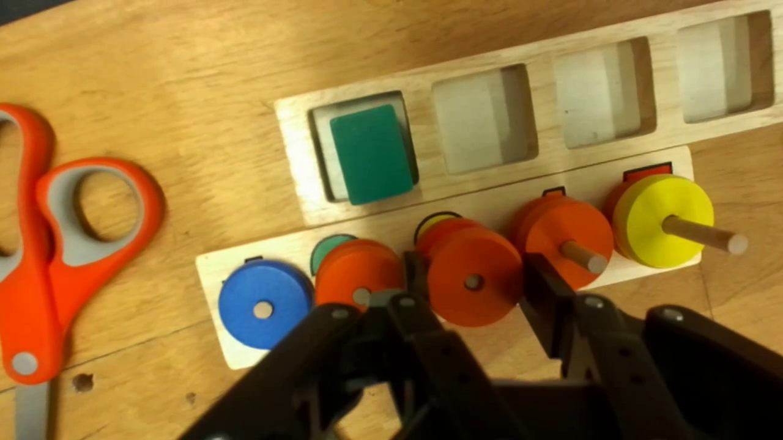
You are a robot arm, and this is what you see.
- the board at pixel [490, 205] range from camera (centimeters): 19.0
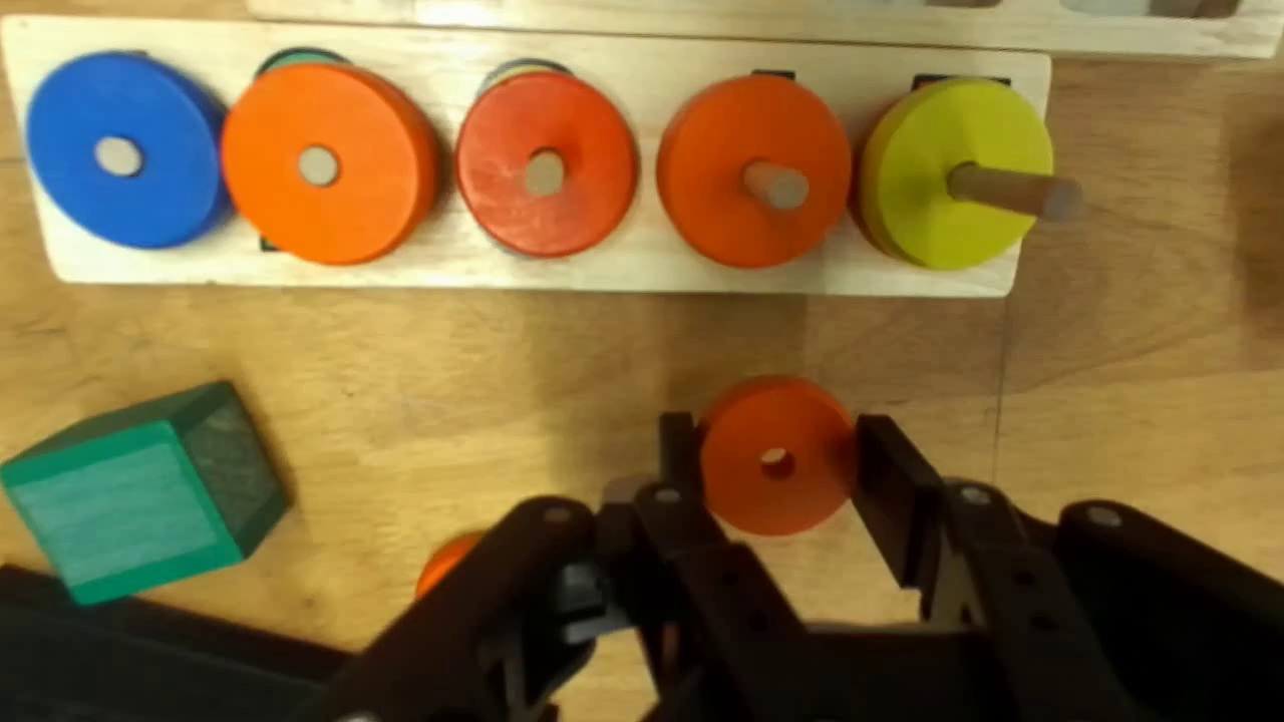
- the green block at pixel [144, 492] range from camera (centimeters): 16.0
